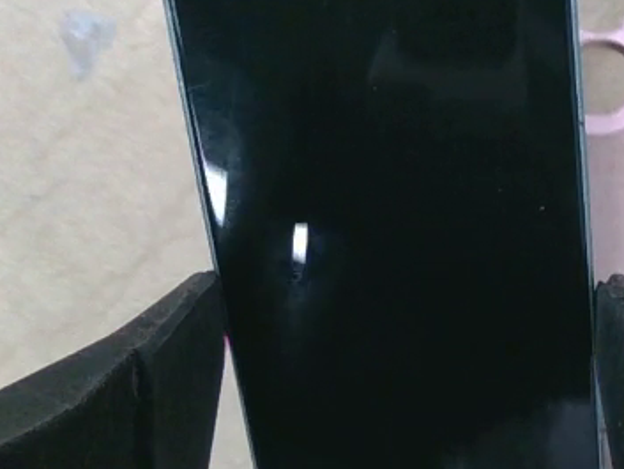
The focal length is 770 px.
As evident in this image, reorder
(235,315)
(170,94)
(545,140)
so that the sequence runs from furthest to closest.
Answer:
(170,94) > (235,315) > (545,140)

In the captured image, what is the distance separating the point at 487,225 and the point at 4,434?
0.273 ft

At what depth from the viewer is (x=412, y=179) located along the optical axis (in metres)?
0.13

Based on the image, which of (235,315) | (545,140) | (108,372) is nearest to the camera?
(108,372)

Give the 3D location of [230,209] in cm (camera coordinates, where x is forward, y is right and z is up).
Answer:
(14.0, -1.4, 0.5)

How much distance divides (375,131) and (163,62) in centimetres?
9.0

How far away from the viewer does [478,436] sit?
0.14 m

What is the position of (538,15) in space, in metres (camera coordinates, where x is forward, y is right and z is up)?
(0.119, 0.036, 0.035)

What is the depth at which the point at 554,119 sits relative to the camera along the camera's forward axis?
0.408 feet

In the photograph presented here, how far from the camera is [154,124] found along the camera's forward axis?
203 mm

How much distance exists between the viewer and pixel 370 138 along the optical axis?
131 mm

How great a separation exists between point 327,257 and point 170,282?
0.08 metres

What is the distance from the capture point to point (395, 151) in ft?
0.43

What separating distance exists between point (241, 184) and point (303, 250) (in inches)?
0.63

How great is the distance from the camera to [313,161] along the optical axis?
5.27 inches

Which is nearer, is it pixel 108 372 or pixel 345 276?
pixel 108 372

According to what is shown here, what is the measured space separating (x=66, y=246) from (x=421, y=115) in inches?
4.87

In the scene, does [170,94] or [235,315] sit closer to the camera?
[235,315]

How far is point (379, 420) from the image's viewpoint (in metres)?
0.15

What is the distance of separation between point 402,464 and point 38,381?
0.247 ft

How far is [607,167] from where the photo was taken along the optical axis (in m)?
0.16

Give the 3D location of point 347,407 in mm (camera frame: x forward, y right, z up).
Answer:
(148, 7, -33)
